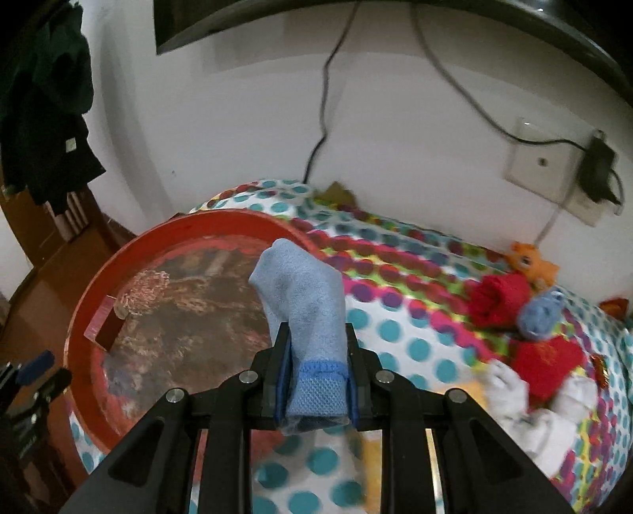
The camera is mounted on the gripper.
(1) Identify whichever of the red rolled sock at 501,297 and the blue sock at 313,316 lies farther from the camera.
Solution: The red rolled sock, by depth.
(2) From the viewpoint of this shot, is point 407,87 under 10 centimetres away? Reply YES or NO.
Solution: NO.
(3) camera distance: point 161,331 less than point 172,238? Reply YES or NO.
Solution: YES.
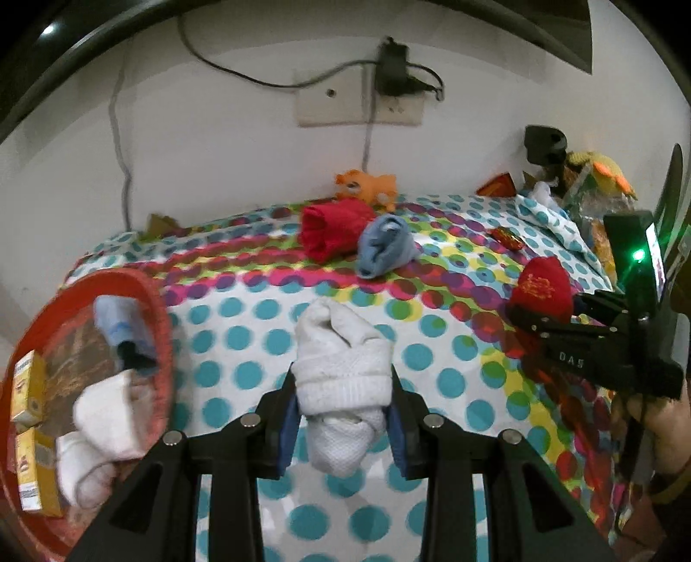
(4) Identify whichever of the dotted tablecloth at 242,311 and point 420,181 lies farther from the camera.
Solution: Point 420,181, by depth.
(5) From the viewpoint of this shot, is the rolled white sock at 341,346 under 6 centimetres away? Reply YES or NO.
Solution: NO.
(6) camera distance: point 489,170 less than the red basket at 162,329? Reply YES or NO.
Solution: NO.
